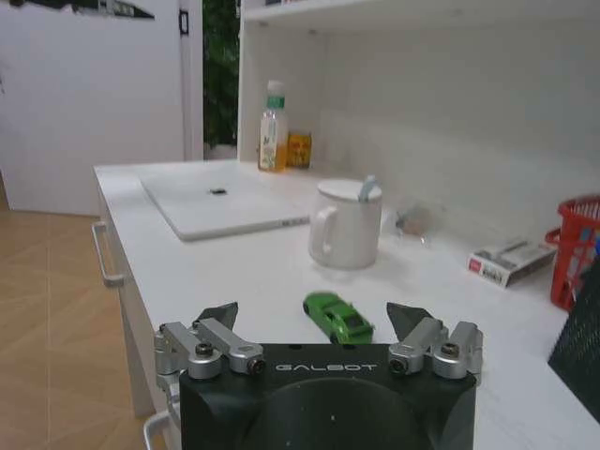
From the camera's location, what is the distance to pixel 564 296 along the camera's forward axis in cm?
41.1

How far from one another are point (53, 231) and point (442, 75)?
224.2cm

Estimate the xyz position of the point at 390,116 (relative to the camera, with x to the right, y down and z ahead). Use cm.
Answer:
(20.9, -24.5, 80.7)

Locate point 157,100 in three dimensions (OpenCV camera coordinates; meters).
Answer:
(-0.804, -0.741, 2.125)

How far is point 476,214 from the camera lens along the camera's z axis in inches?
26.12

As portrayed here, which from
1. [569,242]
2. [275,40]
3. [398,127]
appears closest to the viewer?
[569,242]

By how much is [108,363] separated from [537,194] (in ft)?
4.264

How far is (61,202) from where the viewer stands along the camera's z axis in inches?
91.99

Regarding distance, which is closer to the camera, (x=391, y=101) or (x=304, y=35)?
(x=391, y=101)

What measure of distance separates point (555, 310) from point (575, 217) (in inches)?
4.37

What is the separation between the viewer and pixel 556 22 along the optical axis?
0.518 meters

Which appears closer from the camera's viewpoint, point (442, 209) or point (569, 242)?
point (569, 242)

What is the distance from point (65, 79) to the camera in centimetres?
203.3

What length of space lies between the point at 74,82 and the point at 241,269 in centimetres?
217.3

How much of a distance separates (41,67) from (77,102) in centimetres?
23.5

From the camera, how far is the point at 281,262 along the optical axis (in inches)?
18.33

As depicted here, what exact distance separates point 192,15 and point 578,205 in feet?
6.934

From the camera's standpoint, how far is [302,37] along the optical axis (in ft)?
3.007

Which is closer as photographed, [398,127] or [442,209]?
[442,209]

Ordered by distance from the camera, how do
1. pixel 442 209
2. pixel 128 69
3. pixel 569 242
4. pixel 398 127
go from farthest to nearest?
pixel 128 69 > pixel 398 127 > pixel 442 209 > pixel 569 242

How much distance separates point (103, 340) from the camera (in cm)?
131.6

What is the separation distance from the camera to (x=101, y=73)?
2.036m

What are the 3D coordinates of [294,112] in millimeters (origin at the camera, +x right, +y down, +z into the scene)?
(-3, -311, 984)
